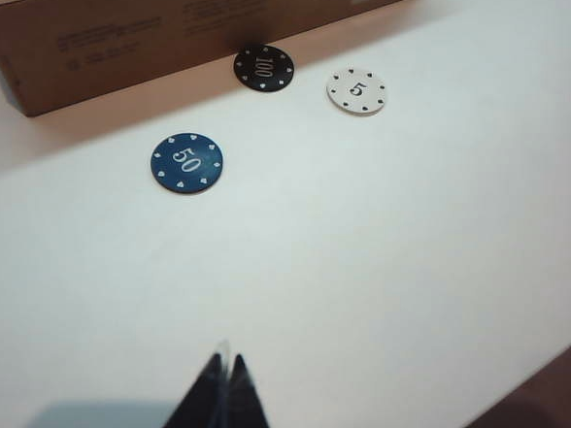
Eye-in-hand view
* **sideways alignment to the box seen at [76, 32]:** Left 88 mm.
* **fingers to the box forward along the tool axis:** 167 mm.
